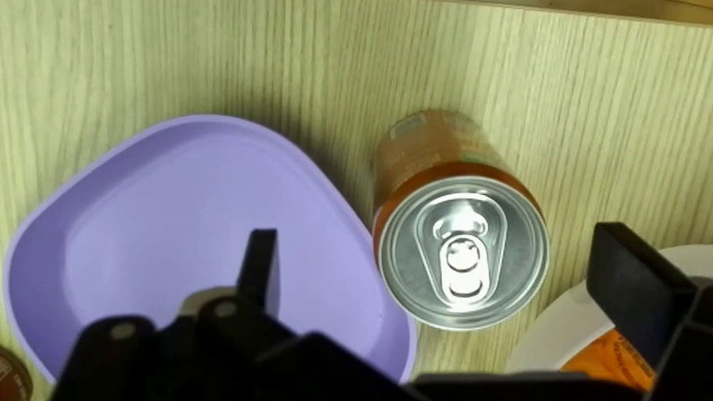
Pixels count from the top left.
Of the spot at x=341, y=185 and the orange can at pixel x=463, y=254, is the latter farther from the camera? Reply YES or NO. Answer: NO
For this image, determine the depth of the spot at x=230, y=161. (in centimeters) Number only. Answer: 28.5
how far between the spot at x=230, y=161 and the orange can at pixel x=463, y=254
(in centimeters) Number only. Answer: 14.3
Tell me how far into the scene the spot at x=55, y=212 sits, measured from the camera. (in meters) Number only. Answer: 0.277
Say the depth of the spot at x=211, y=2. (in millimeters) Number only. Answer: 263
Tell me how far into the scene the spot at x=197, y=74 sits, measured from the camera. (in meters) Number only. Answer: 0.274
